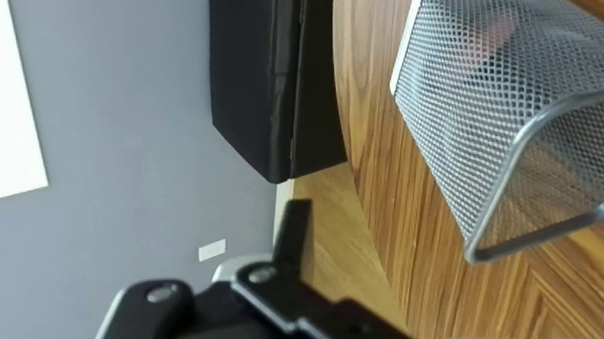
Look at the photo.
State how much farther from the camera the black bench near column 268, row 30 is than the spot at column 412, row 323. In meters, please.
1.22 m
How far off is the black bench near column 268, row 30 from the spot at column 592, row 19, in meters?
1.52 m
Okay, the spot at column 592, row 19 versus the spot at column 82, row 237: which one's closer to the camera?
The spot at column 592, row 19
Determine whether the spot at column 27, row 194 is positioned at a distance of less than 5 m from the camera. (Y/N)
Y
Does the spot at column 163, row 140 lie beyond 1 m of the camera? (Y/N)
Y
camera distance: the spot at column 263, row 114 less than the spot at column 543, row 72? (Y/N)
N
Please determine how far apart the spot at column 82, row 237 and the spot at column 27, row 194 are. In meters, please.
0.32 m
